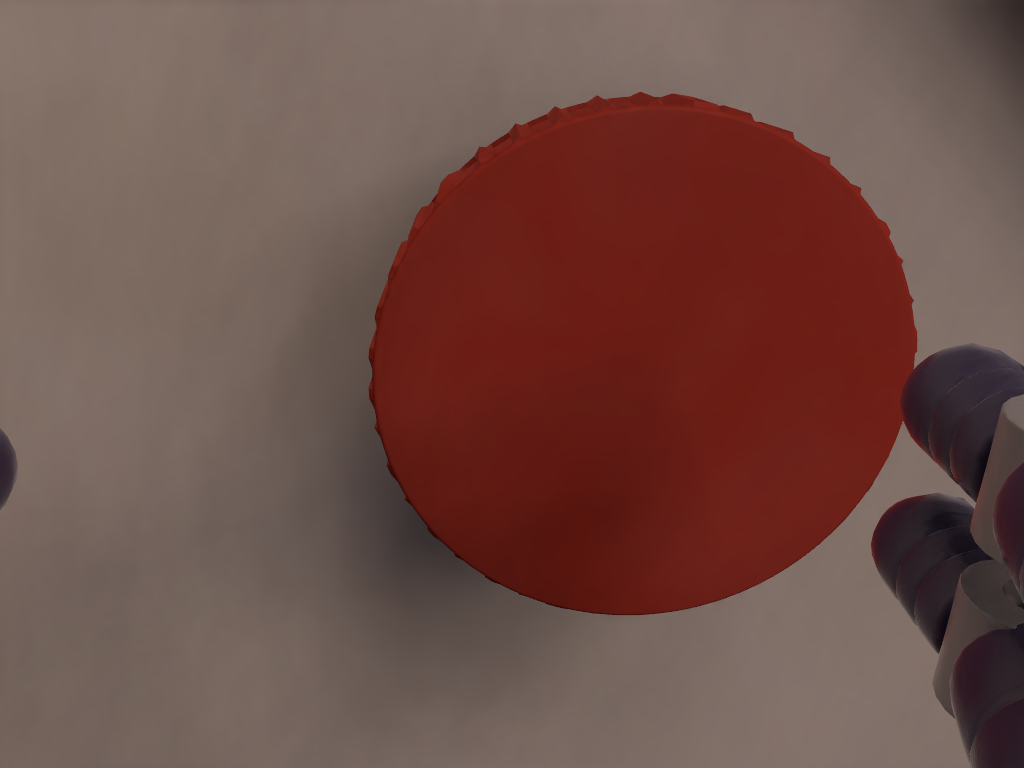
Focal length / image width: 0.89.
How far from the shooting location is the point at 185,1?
24.5 cm

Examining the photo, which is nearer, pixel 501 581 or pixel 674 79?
pixel 501 581

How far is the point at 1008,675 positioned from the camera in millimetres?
98

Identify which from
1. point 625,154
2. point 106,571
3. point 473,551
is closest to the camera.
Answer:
point 625,154

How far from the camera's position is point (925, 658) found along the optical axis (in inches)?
12.98

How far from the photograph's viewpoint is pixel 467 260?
0.19 metres

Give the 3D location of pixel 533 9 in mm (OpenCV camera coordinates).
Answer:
(6, -102, 248)

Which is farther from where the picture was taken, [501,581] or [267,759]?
[267,759]

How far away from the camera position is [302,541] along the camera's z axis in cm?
30.5

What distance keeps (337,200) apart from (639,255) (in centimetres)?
11.1

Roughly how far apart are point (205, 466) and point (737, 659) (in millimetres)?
197

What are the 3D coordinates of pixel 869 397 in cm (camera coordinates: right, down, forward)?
(8.0, 0.3, 20.4)

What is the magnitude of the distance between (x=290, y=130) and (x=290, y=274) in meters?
0.04

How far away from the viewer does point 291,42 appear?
24.9 cm

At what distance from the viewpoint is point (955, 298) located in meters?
0.28

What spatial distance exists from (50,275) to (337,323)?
0.09m

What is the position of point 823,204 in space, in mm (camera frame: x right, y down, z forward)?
(64, -37, 188)

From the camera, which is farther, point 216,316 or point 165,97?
point 216,316

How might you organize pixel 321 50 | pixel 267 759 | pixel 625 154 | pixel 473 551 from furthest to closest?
1. pixel 267 759
2. pixel 321 50
3. pixel 473 551
4. pixel 625 154

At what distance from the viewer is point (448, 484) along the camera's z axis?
8.22 inches

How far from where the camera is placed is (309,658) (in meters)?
0.32

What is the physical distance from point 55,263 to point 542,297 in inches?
6.35

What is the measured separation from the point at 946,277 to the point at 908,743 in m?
0.18
